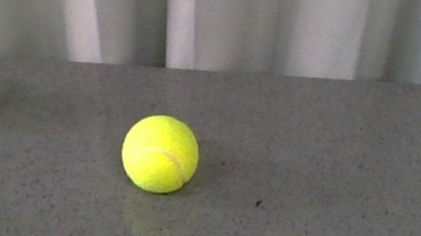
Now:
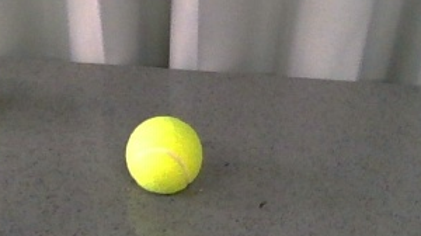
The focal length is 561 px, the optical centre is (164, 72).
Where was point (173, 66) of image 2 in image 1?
[169, 65]
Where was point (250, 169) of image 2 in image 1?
[246, 168]
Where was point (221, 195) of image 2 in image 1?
[217, 195]
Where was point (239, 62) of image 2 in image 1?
[235, 61]
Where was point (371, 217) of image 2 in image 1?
[367, 215]
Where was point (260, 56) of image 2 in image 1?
[256, 55]
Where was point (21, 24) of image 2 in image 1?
[18, 24]
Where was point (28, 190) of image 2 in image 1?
[24, 190]
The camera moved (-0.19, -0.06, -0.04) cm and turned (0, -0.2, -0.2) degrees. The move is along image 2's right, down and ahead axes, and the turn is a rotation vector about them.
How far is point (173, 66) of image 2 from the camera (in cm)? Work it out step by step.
Match in image 1: (169, 65)
Lens distortion: small
With the camera's turn undone = (169, 65) rotated by (0, 0.2, 0.2) degrees = (171, 65)
Shift in x = 171 - 173 = -2 px, too small to triangulate
Estimated depth ≈ 71.5 cm
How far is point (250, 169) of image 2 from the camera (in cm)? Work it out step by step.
Match in image 1: (246, 168)
Lens distortion: small
With the camera's turn undone = (246, 168) rotated by (0, 0.2, 0.2) degrees = (248, 168)
Shift in x = 248 - 250 = -2 px, too small to triangulate
Estimated depth ≈ 53.4 cm
